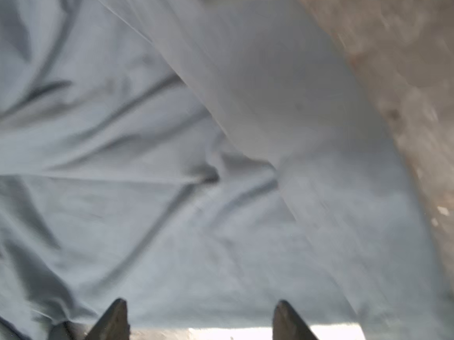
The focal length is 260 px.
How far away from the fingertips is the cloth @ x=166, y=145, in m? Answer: Estimated at 0.133 metres.
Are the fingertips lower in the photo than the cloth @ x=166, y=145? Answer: Yes.
